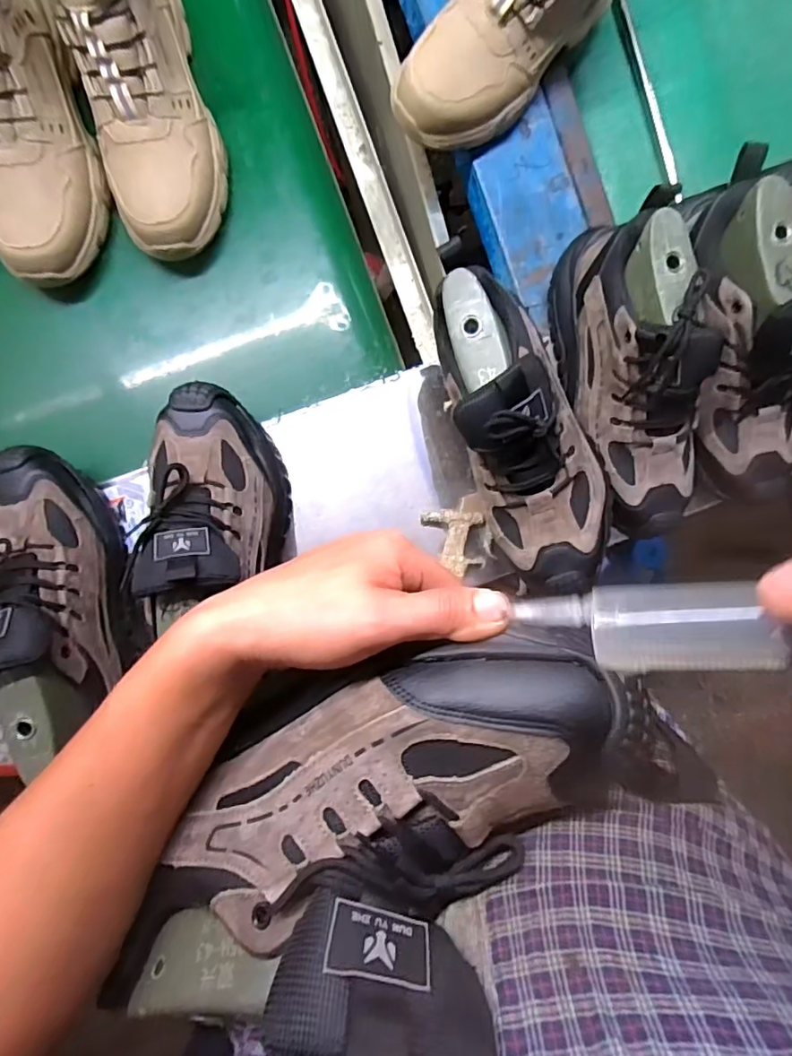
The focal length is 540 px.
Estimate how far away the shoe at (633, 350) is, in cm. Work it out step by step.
Opposite edges: (589, 227), (680, 519)
Physical size parallel to the image plane ≈ 28.1 cm
Size in the image = √((680 − 589)² + (519 − 227)²) = 306 px
Distance from the camera = focal length × physical size ÷ size in the image = 540 × 28.1 ÷ 306 = 49.6 cm
